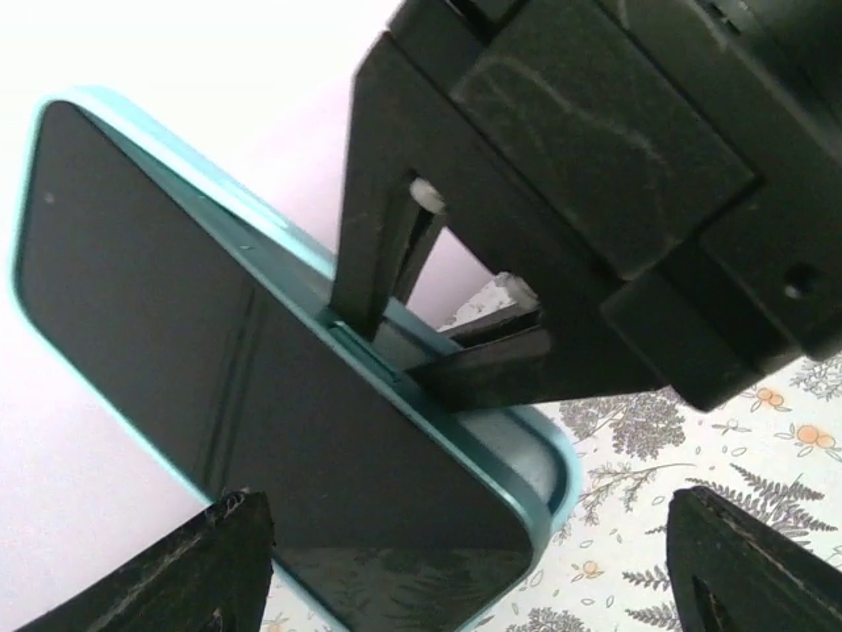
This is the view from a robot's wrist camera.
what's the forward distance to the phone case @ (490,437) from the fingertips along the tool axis approx. 2.1 cm
